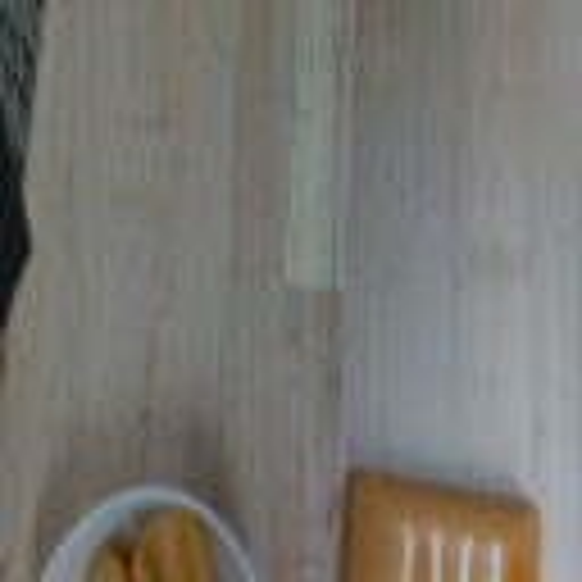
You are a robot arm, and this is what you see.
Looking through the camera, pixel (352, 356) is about 311 mm away.
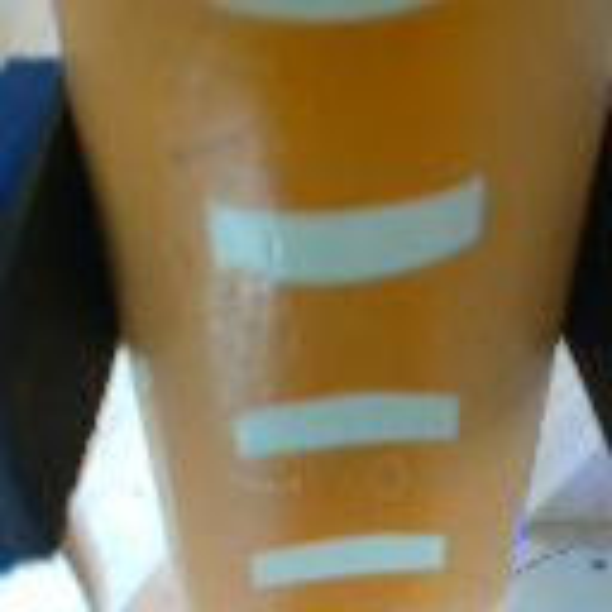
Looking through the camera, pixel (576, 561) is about 399 mm away.
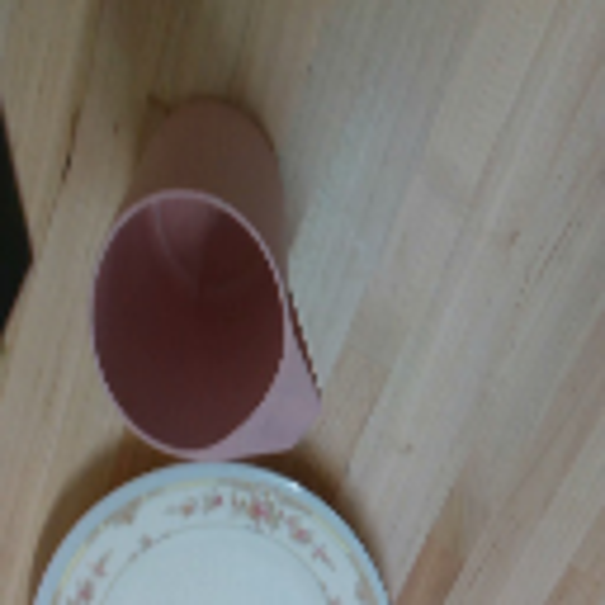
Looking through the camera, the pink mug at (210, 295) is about 333 mm away.
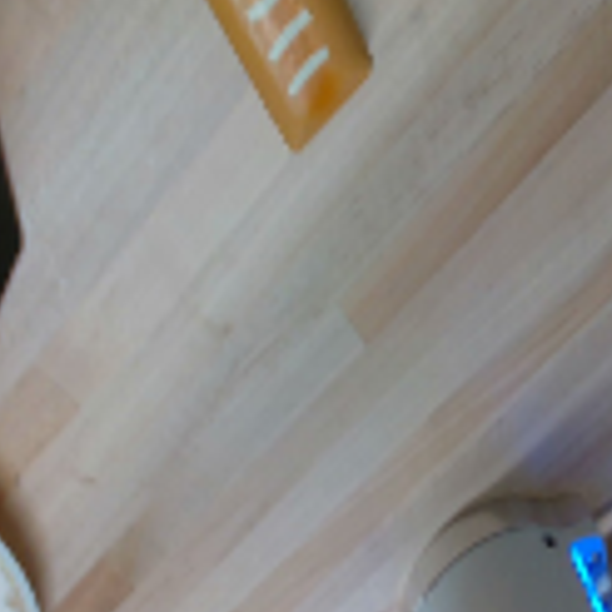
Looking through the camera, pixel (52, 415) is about 355 mm away.
